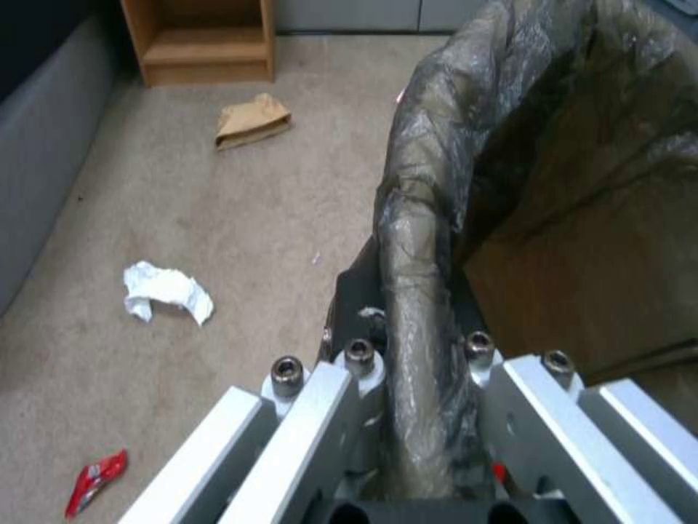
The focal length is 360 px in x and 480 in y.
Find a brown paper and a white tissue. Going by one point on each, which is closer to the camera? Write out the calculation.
Brown paper: at (248, 122), depth ≈ 90.4 cm
White tissue: at (149, 282), depth ≈ 62.4 cm
Depths: 62.4 < 90.4
Closer: white tissue
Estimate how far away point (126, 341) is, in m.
0.594
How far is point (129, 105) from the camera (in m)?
1.019
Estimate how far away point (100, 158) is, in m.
0.879
